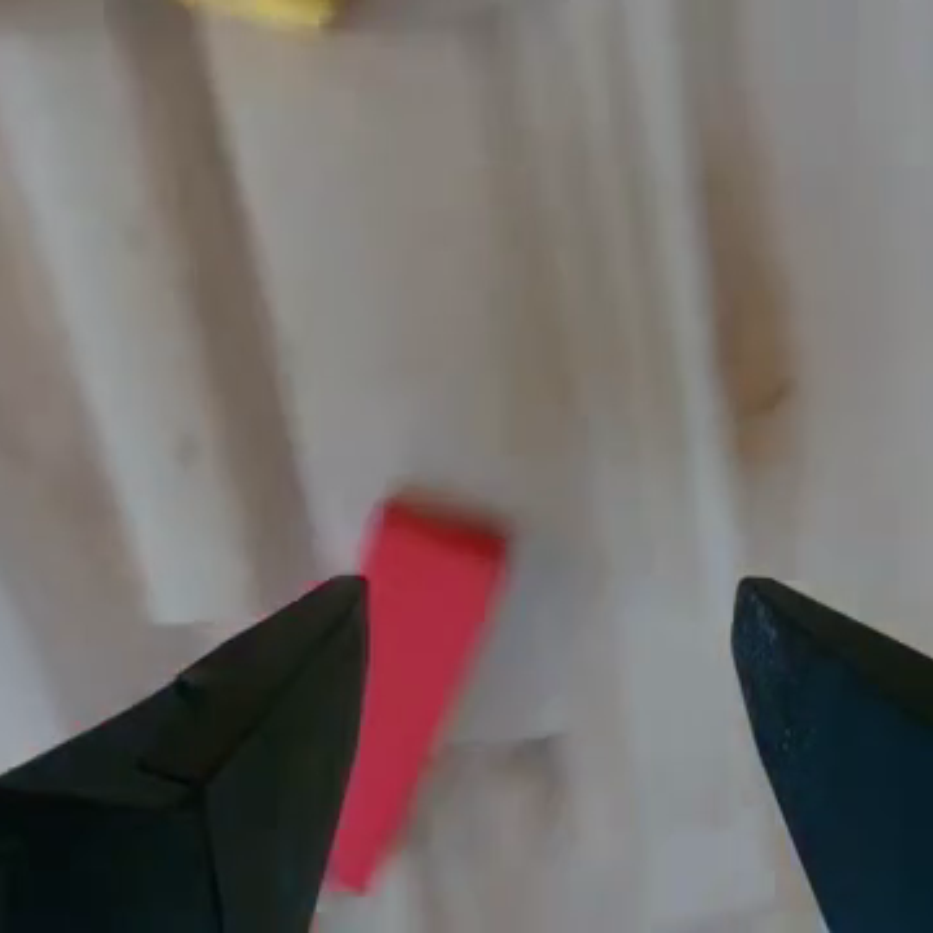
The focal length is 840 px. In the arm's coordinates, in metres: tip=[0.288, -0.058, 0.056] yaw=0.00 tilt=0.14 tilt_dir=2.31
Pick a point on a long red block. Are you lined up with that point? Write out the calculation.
Long red block: at (436, 558)
Where the gripper would land: (570, 486)
Gap right in the image ≈ -0.026 m
Gap up in the image ≈ -0.011 m
Image right, in the arm's axes = (cos(yaw), sin(yaw)) = (cos(0.00), sin(0.00)) = (1.000, 0.000)
Image up, in the arm's axes = (-sin(yaw), cos(yaw)) = (0.000, 1.000)
Move = gap right × image right + gap up × image up = -0.026 × (1.000, 0.000) + (-0.011) × (0.000, 1.000) = (-0.026, -0.011) m
Goal = tip + move = (0.288, -0.058) + (-0.026, -0.011) = (0.262, -0.069) m
Distance to move = √((-0.026)² + (-0.011)²) = 0.028 m
Lined up (within 0.02 m)? 0.028 ≥ 0.02, so no
